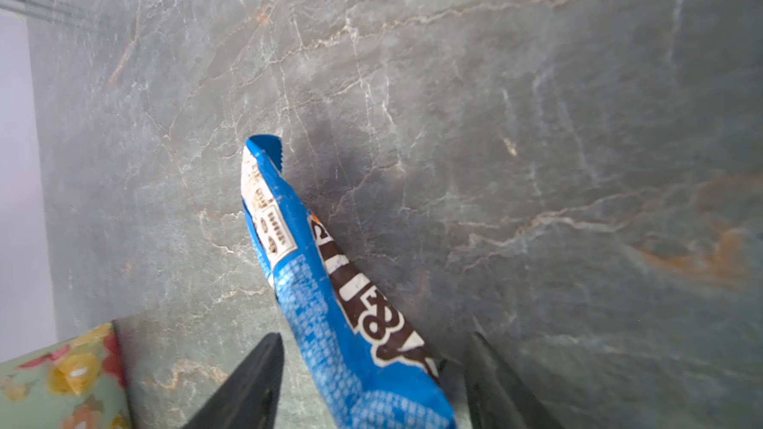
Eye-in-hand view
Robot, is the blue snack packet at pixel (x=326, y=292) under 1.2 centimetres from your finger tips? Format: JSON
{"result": false}
